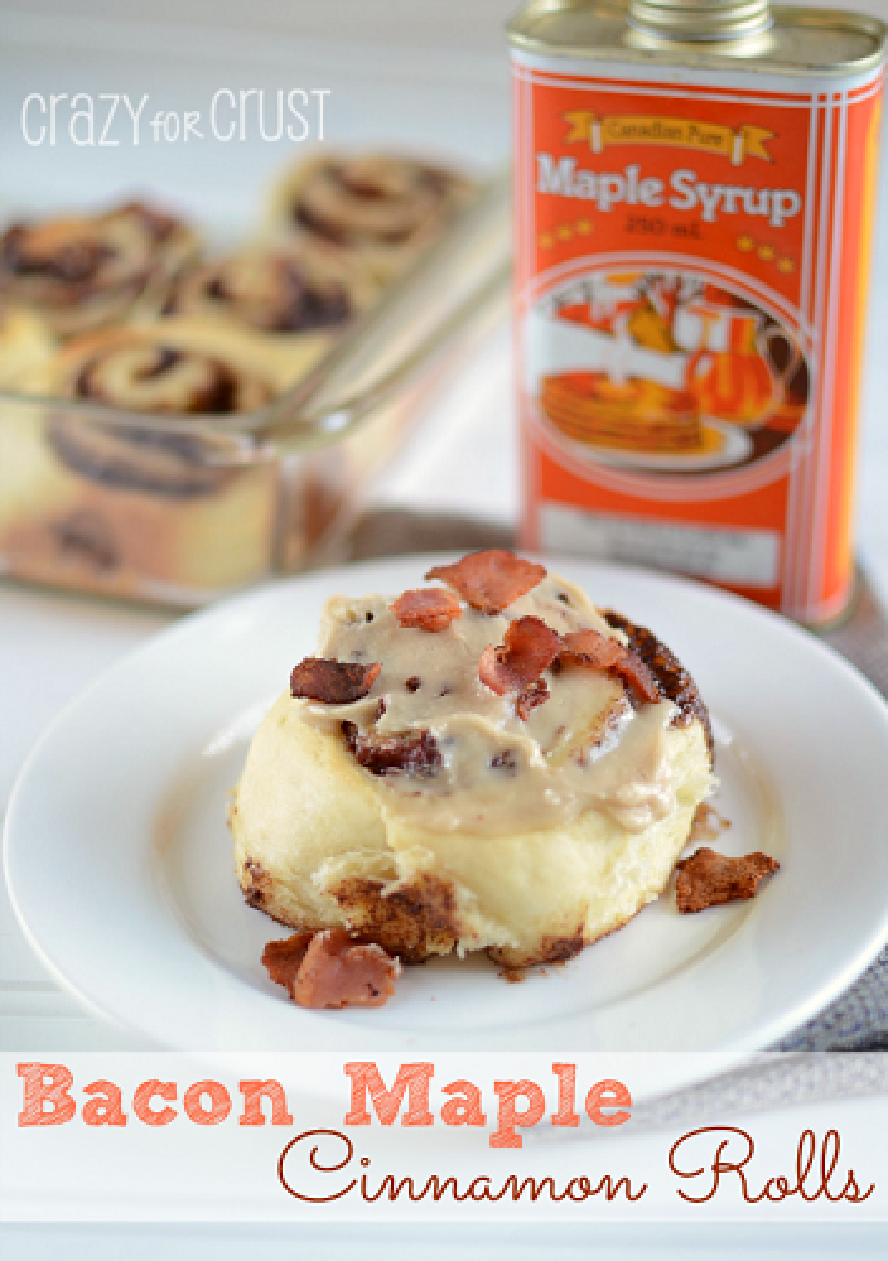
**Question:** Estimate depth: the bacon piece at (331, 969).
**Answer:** Approximately 15 inches.

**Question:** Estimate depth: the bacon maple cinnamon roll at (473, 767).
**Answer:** Approximately 15 inches.

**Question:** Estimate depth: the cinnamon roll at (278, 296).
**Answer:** Approximately 23 inches.

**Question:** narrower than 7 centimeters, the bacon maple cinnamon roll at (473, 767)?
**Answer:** No.

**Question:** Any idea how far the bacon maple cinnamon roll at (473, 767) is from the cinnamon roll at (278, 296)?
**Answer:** I'd say 9 inches.

